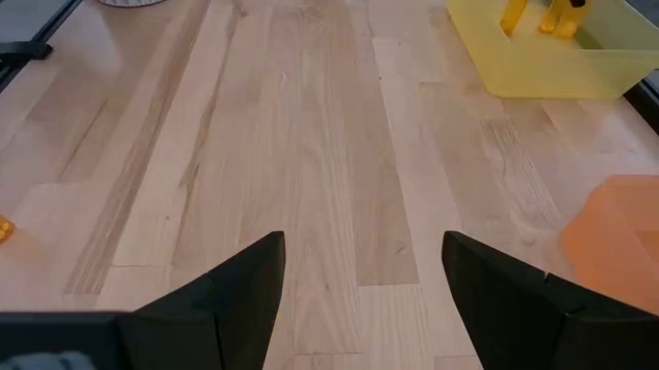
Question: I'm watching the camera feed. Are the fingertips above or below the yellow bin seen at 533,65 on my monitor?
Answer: below

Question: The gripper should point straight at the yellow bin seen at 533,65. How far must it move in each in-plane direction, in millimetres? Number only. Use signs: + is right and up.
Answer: (+206, +53)

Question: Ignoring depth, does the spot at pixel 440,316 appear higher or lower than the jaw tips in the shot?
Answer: lower

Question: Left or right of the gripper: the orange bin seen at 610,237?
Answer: right

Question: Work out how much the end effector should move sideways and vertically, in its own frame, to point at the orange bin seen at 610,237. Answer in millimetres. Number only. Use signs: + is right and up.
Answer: (+179, -56)

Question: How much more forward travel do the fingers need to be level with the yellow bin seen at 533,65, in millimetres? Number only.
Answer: 283

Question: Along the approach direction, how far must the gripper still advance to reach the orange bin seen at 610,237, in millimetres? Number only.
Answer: 103

